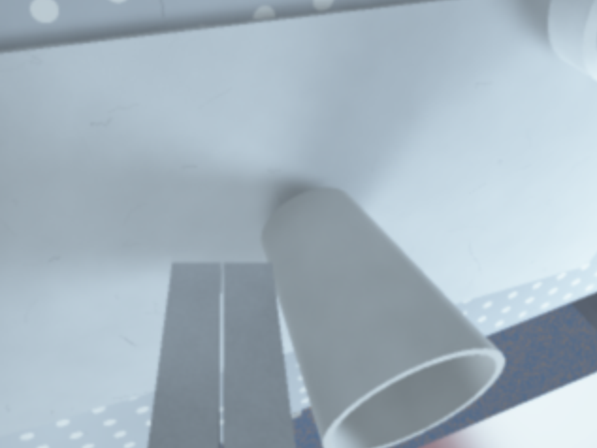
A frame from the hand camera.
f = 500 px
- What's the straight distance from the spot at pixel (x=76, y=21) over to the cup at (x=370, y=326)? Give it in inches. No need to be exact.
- 5 inches or so.
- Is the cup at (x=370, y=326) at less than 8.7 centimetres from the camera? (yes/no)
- no
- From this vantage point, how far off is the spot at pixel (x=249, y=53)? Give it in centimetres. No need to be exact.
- The camera is 16 centimetres from the spot at pixel (x=249, y=53).
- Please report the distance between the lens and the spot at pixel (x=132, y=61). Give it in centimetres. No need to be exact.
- The camera is 14 centimetres from the spot at pixel (x=132, y=61).
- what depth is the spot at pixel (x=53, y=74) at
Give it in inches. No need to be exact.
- That's 5 inches.
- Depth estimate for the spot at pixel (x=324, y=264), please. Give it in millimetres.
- Somewhere near 191 millimetres.
